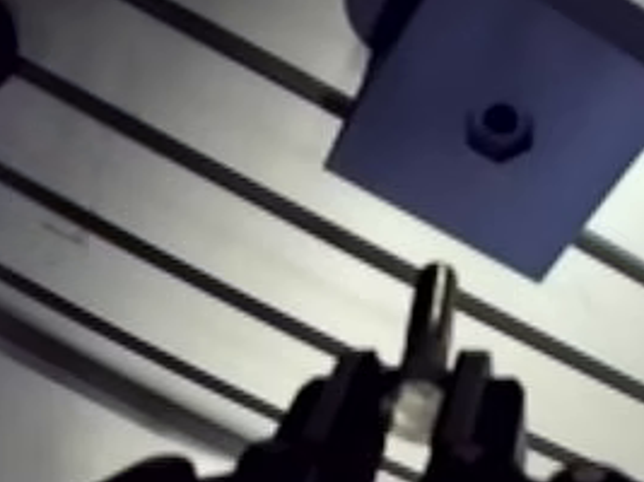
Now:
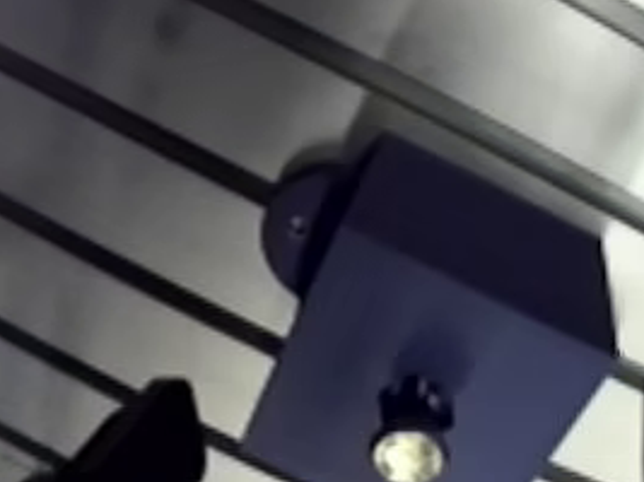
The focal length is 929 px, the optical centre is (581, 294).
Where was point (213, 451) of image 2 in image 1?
[268, 216]
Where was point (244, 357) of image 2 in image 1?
[310, 116]
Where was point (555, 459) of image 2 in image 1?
[592, 226]
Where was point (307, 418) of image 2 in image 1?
[392, 145]
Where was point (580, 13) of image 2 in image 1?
out of view
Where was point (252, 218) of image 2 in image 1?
out of view
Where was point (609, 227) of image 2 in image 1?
out of view
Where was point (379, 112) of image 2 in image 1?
out of view
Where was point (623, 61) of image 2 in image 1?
out of view
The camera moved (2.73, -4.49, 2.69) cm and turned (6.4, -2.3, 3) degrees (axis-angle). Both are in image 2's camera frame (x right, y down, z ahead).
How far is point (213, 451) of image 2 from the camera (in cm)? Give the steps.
Same point in image 1: (268, 216)
Lens distortion: too large to triangulate
Estimated depth ≈ 32.0 cm
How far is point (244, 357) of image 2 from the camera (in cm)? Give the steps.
Same point in image 1: (310, 116)
Lens distortion: too large to triangulate
Estimated depth ≈ 30.1 cm
